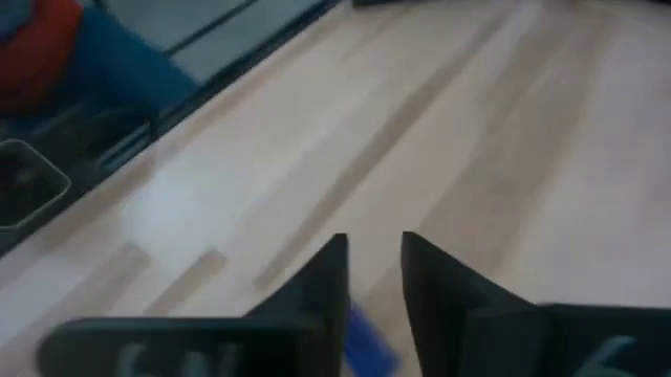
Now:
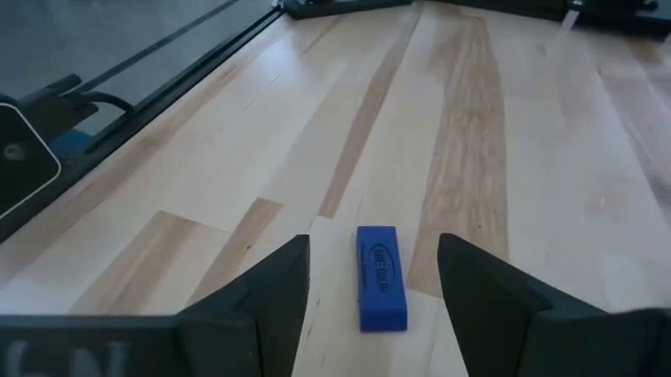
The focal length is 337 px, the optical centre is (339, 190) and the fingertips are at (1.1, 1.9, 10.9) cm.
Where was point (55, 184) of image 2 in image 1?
[65, 197]
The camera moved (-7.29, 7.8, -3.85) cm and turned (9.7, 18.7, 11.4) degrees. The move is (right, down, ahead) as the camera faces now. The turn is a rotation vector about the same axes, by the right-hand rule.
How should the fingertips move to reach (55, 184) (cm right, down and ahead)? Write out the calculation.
Match in image 1: (65, 197)
Lens distortion: small
Without the rotation = (65, 197) rotated by (-9.7, -18.7, -11.4) degrees = (-198, 370)
Parallax in x = -198 − 55 = -253 px
Pixels from centre = -198 − 339 = -537 px
Depth = (focal length × move right − pixels from centre × move ahead) / parallax = (337 × (-7.29) − (-537) × (-3.85)) / (-253) = (-2456.73 − 2067.45) / (-253) = -4524.18 / (-253) = 17.9 cm
Right of the camera ≈ -15.3 cm
Down from the camera ≈ -0.3 cm
Offset = (right, down, depth) − fingertips = (-15.3, -0.3, 17.9) − (1.1, 1.9, 10.9) = (-16.4, -2.2, 7.0) cm
Between the fingers? no
